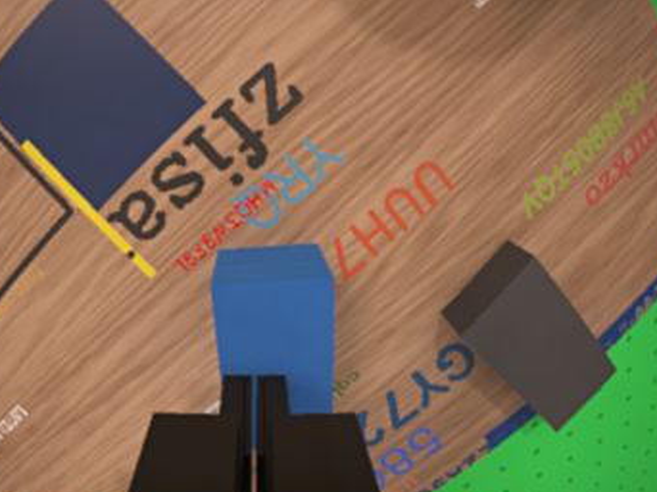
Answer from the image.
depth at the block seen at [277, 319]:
12.0 centimeters.
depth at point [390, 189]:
14.6 centimeters.
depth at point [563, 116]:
14.8 centimeters.
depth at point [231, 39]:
12.6 centimeters.
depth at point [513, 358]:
15.0 centimeters.
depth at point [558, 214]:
15.8 centimeters.
